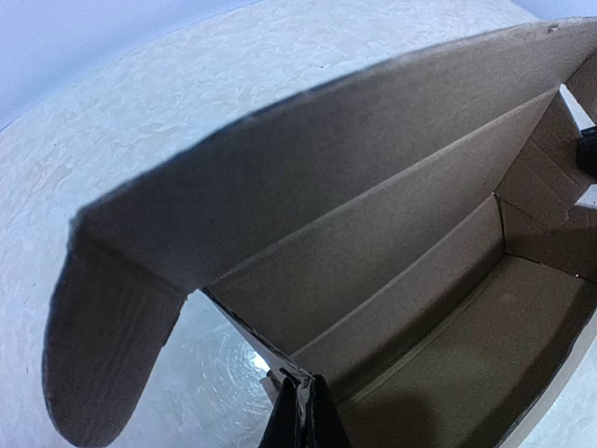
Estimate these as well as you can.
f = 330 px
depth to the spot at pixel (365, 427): 6.3 inches.
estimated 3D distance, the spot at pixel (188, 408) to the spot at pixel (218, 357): 1.5 inches.
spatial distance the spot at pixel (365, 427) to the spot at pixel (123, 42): 21.6 inches.
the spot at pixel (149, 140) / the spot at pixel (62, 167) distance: 4.2 inches.
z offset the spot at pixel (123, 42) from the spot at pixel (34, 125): 2.8 inches.
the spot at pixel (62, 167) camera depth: 10.9 inches.
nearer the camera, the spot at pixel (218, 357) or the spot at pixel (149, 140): The spot at pixel (218, 357).
